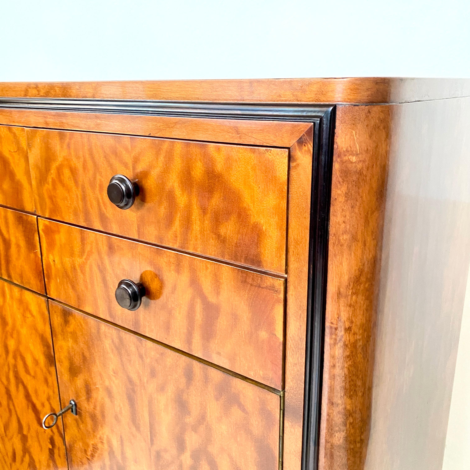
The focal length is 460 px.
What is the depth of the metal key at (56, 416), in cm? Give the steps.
Endpoints: (42, 426), (76, 405)
Physical size ≈ 6.3 cm
Apparent size = √((76 - 42)² + (426 - 405)²) = 40 px
Depth = focal length · physical size / apparent size = 460 · 6.3 / 40 = 72.5 cm
